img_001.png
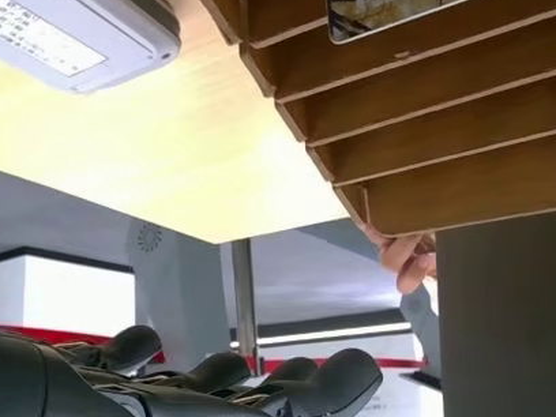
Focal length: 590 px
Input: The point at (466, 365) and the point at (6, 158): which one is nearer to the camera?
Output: point at (466, 365)
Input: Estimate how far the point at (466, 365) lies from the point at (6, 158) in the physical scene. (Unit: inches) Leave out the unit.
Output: 15.5
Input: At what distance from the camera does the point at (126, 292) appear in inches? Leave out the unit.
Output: 161.7
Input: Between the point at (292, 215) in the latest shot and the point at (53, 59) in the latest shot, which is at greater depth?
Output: point at (292, 215) in the latest shot
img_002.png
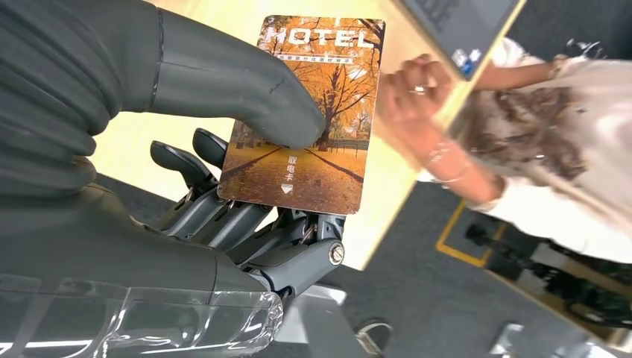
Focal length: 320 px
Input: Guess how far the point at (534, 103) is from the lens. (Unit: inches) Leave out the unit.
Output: 28.7
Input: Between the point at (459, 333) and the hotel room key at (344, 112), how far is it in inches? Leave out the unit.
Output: 106.6
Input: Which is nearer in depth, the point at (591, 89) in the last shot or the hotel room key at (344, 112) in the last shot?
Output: hotel room key at (344, 112) in the last shot
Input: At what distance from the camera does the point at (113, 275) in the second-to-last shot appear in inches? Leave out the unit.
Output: 158.7
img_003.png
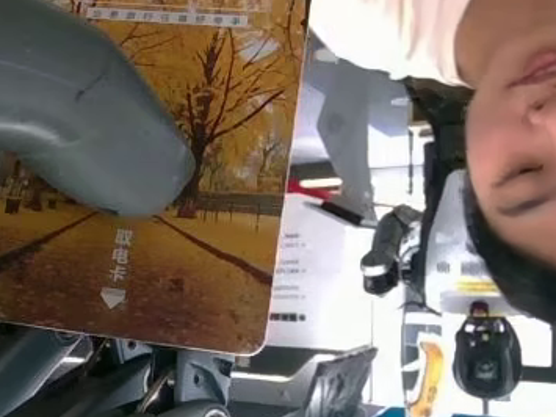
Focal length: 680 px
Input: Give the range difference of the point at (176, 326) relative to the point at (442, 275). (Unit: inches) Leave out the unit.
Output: -68.5
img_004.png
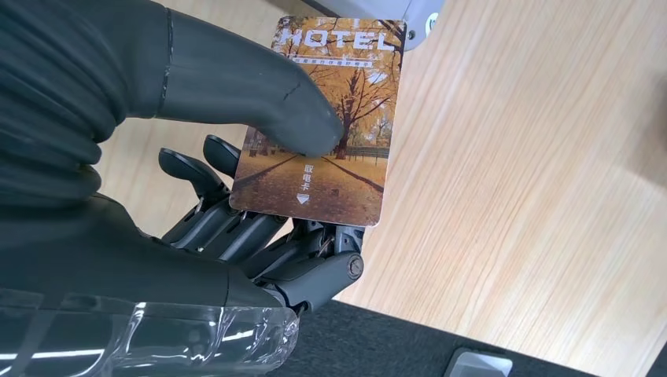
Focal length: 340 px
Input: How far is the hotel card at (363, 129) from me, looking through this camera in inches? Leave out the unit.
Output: 5.0
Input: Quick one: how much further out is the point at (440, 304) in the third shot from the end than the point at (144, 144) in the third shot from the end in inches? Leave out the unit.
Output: 70.1
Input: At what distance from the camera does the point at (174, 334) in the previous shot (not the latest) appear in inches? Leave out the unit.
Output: 4.7
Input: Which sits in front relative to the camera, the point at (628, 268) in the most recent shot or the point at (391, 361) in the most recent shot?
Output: point at (628, 268) in the most recent shot
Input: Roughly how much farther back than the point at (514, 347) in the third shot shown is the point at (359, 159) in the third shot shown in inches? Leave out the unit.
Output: 61.8
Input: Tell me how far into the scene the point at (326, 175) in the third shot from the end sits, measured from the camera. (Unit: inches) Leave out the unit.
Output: 4.9
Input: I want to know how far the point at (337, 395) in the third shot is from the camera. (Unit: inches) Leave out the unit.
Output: 196.7
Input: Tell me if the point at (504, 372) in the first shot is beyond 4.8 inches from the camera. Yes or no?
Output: yes
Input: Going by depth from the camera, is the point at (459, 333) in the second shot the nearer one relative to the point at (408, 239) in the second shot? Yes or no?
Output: no
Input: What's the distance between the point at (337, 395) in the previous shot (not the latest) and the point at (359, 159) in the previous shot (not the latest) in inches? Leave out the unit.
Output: 88.0
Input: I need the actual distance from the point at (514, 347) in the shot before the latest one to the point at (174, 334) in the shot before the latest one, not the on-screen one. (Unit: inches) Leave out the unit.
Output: 75.5
